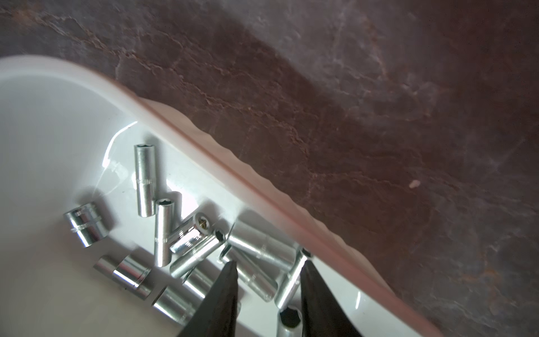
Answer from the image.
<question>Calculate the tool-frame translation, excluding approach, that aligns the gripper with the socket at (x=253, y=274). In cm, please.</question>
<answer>1.0cm to the left, 4.1cm down</answer>
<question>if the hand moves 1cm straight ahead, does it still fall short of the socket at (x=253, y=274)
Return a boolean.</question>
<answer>true</answer>
